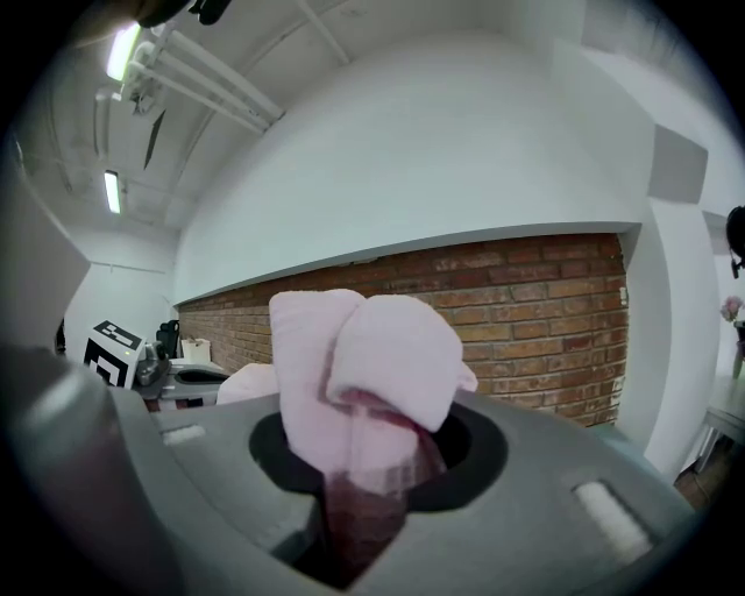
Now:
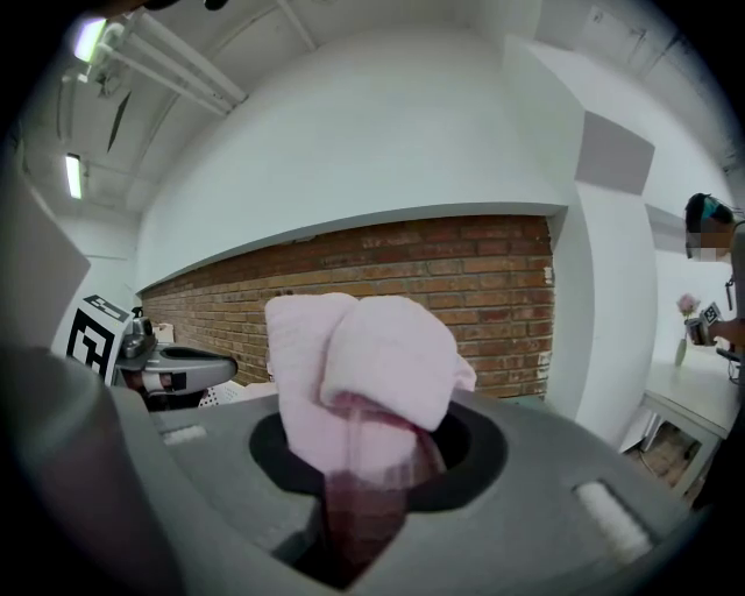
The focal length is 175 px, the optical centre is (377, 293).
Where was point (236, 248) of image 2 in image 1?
[286, 270]
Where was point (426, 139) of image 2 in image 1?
[504, 151]
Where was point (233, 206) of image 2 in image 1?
[281, 224]
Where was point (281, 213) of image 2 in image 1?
[342, 232]
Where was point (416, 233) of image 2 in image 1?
[496, 254]
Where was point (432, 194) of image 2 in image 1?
[523, 213]
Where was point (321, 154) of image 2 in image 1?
[386, 166]
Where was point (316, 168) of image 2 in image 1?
[381, 181]
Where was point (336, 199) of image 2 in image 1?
[412, 217]
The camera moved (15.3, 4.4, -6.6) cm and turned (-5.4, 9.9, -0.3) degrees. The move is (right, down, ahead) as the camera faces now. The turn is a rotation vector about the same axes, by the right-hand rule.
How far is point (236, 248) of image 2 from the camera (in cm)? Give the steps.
Match in image 1: (286, 270)
Lens distortion: too large to triangulate
Depth ≈ 68.4 cm
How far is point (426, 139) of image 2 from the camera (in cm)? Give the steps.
Match in image 1: (504, 151)
Lens distortion: too large to triangulate
Depth ≈ 44.8 cm
